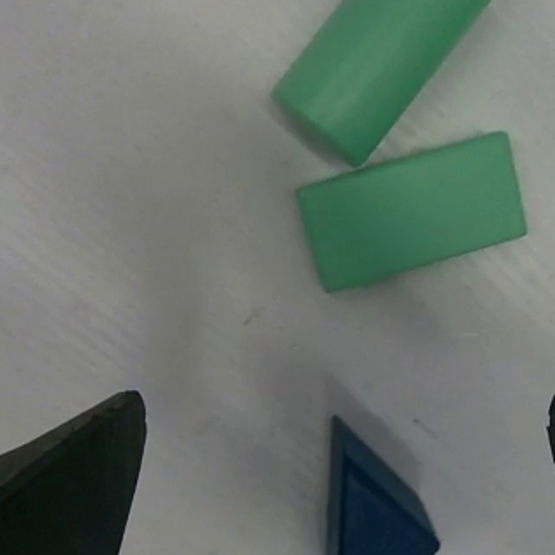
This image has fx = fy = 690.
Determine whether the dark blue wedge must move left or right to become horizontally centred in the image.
left
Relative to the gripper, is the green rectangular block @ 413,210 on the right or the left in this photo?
right
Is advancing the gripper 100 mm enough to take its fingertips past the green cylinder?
yes
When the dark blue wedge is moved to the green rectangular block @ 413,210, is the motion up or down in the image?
up
